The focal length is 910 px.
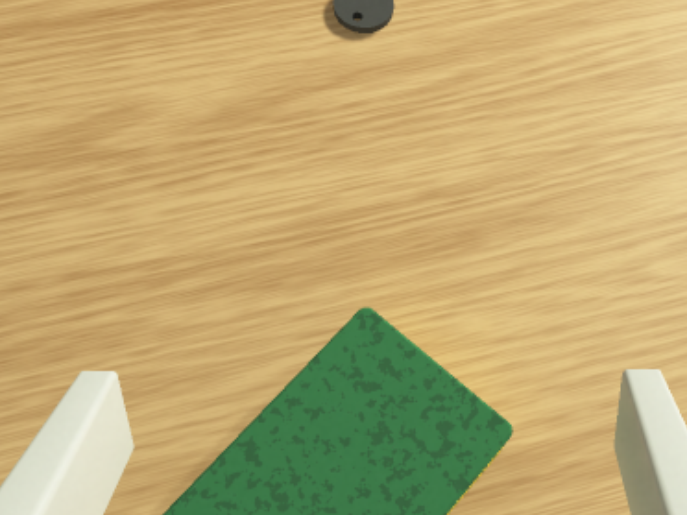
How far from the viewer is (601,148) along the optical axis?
33.0cm

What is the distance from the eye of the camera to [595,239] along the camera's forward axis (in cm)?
31.5

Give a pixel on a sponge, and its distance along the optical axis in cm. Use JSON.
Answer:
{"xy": [331, 491], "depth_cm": 25.3}

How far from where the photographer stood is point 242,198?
1.058 ft

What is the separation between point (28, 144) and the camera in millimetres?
332

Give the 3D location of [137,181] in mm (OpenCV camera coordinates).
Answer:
(-71, -26, 326)

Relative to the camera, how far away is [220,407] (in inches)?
11.49

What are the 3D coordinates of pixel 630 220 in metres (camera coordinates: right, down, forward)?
(0.102, -0.013, 0.318)

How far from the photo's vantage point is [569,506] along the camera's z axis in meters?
0.277

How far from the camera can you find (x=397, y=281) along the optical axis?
0.309 m

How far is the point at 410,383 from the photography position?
26.6 cm
